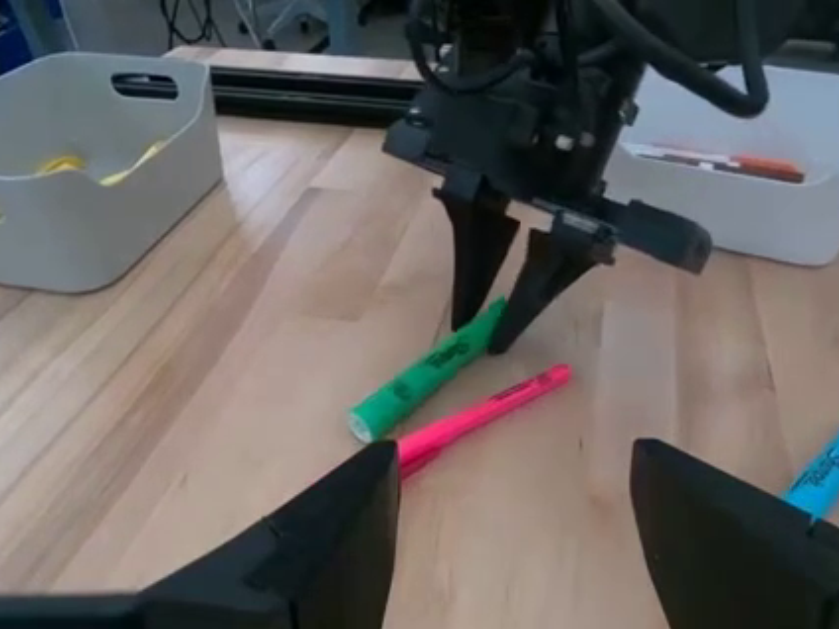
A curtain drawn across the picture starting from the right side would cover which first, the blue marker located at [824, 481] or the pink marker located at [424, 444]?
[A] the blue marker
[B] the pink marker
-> A
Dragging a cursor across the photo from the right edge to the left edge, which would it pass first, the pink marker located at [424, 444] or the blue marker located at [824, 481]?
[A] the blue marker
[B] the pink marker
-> A
